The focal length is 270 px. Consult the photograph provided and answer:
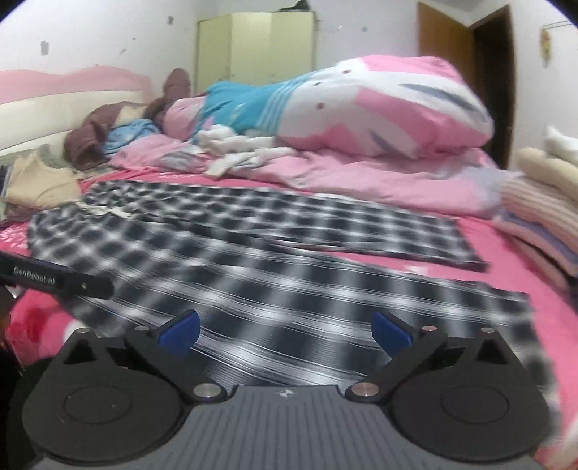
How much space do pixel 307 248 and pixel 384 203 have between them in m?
0.294

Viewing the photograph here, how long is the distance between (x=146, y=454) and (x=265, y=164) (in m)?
0.734

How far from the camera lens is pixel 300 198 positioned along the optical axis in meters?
0.590

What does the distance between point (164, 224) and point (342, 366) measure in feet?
1.158

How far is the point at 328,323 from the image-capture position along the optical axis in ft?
0.797

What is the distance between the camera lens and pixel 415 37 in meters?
1.674

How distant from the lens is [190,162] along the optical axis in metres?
0.816

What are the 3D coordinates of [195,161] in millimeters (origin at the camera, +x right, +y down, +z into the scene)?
(-296, -291, 815)

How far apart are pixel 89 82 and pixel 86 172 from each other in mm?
605

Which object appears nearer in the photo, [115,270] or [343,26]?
[115,270]

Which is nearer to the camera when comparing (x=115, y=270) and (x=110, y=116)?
(x=115, y=270)

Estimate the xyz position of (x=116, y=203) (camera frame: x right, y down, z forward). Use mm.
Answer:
(-396, -110, 534)

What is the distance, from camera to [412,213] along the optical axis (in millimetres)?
544

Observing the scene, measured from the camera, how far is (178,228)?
41.3 centimetres

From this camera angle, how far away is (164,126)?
1.077 meters

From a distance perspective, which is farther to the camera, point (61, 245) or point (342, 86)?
point (342, 86)

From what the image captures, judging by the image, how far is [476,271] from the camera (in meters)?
0.338

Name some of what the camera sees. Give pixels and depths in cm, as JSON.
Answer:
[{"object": "pink bedding", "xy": [361, 173], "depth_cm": 64.0}]
